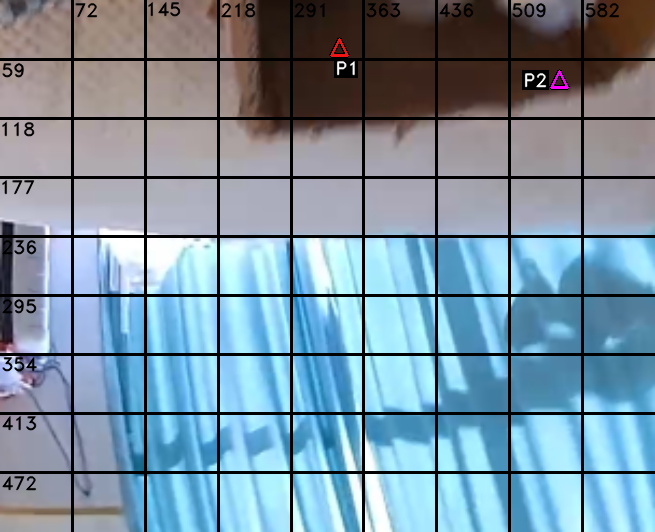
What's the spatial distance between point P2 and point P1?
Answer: Around 114 mm.
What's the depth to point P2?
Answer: Around 270 mm.
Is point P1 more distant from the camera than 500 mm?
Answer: No.
